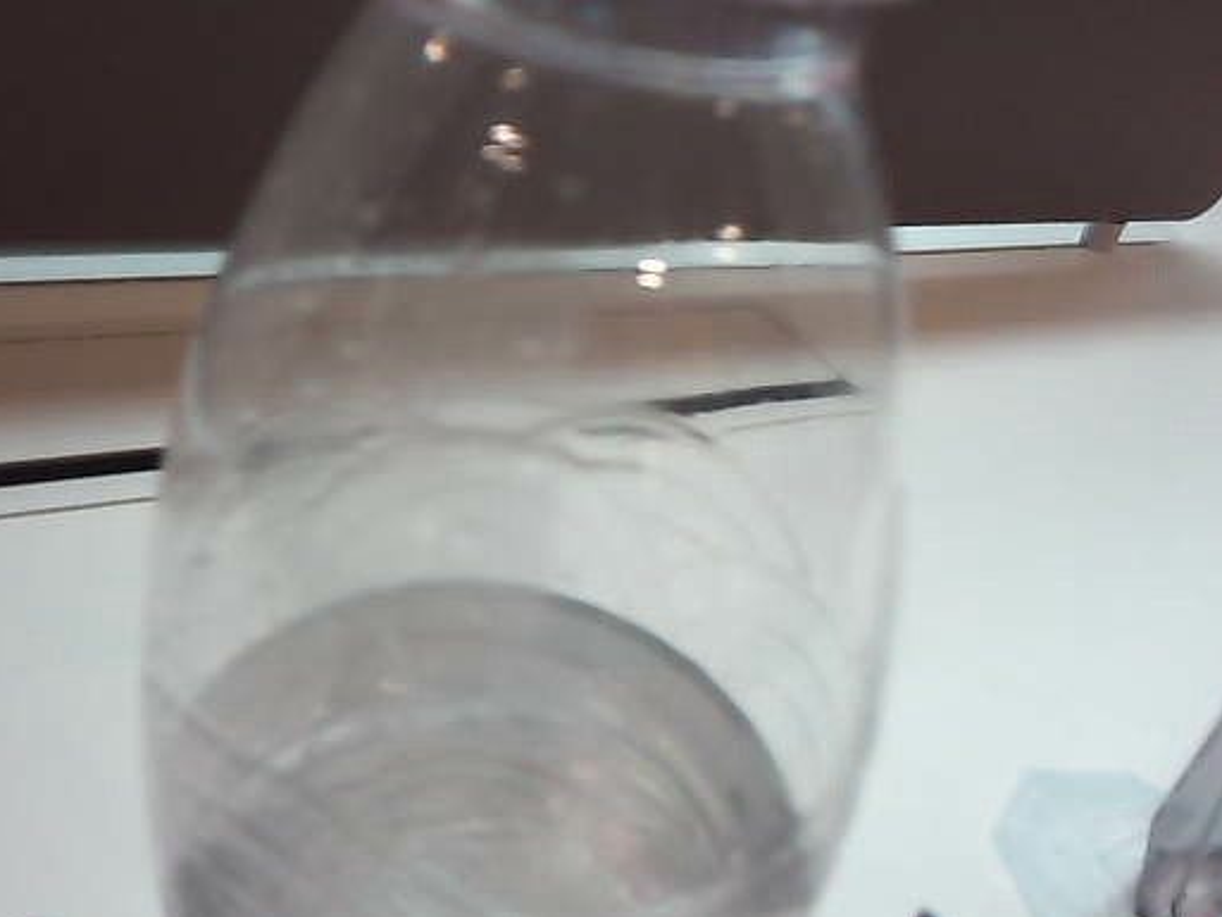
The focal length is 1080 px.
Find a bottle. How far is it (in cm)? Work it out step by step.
Pixel: (520, 579)
Opposite edges: (160, 512), (886, 546)
Apparent size = √((886 − 160)² + (546 − 512)²) = 727 px
Actual size ≈ 24.9 cm
Depth = focal length × actual size ÷ apparent size = 1080 × 24.9 ÷ 727 = 37.0 cm
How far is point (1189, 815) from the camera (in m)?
0.255
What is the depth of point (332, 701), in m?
0.282
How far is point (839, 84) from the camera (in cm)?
54.4
